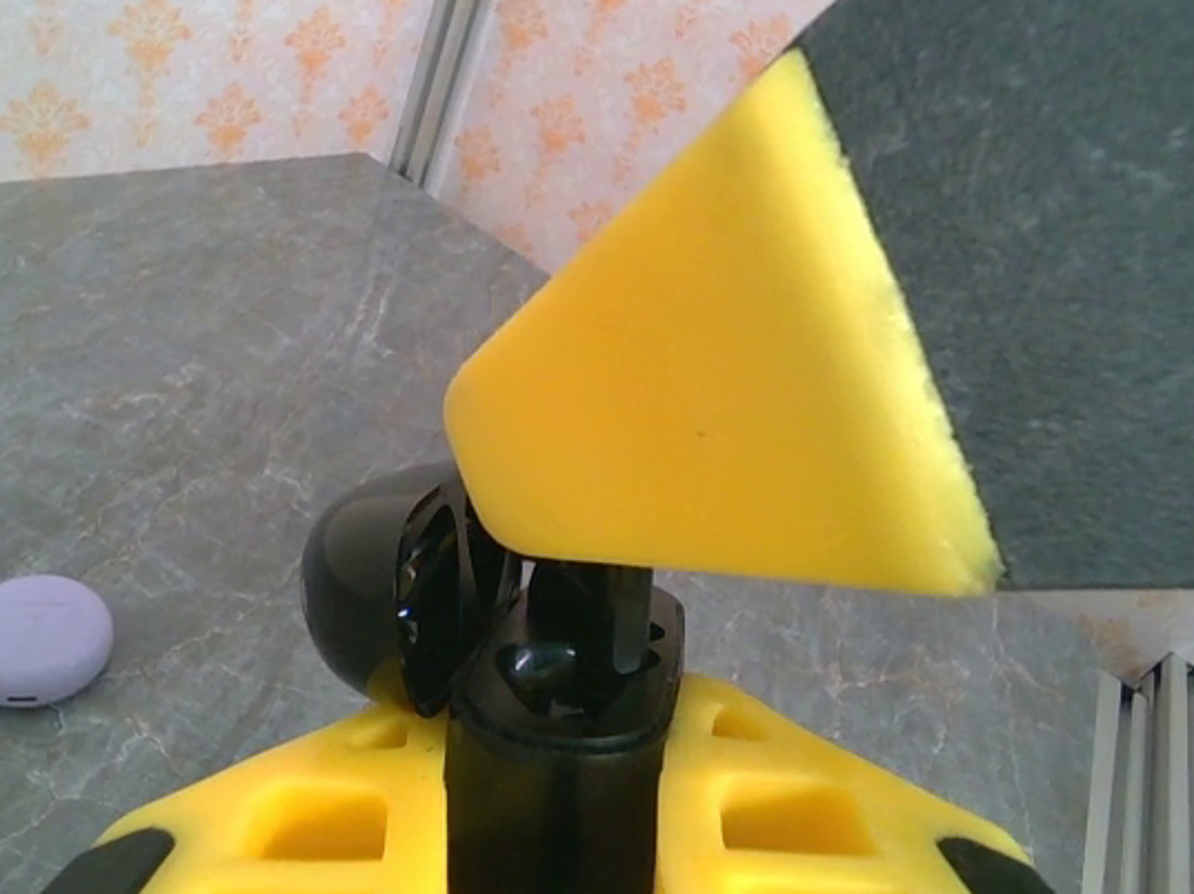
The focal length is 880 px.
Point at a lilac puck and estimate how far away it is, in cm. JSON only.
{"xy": [32, 639], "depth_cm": 29.3}
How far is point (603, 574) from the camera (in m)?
0.079
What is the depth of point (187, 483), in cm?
40.1
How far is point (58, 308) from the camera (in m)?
0.469
